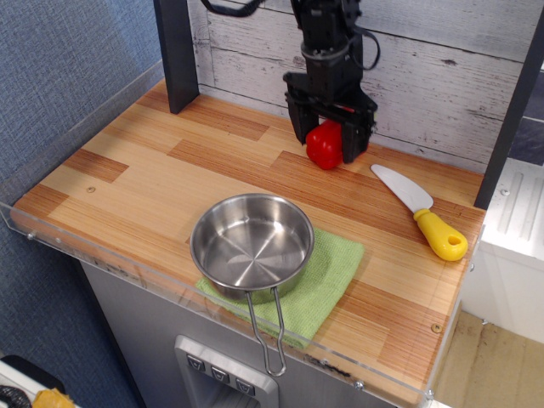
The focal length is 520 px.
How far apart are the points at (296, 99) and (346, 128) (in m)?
0.062
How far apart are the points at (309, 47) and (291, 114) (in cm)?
8.6
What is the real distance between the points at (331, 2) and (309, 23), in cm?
2.4
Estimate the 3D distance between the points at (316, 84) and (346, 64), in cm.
3.1
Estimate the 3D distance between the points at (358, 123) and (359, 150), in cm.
4.5
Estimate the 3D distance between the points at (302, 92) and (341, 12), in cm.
10.5
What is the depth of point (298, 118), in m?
0.497
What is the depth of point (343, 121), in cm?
46.8
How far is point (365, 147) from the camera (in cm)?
49.1
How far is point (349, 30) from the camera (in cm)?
41.5
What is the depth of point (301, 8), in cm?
40.9
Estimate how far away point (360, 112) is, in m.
0.452
